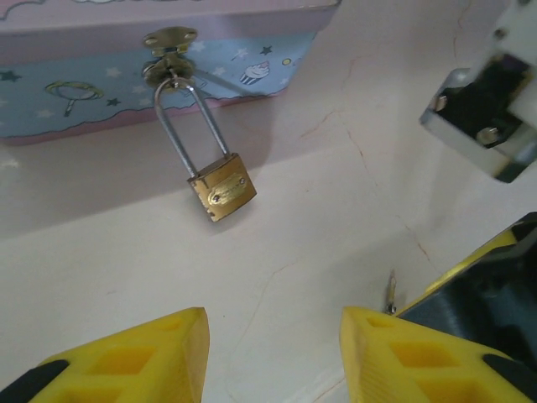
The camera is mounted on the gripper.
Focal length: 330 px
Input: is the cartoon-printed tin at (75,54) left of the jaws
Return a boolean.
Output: True
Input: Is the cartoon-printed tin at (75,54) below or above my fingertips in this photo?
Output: Above
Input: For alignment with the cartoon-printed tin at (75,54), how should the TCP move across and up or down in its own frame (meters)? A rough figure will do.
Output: left 0.07; up 0.07
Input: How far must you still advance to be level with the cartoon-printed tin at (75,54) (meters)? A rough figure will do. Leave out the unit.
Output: 0.06
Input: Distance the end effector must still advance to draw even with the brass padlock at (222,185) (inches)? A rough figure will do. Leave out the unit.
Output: 3
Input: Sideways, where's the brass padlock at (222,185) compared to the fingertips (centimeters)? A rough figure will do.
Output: left 3
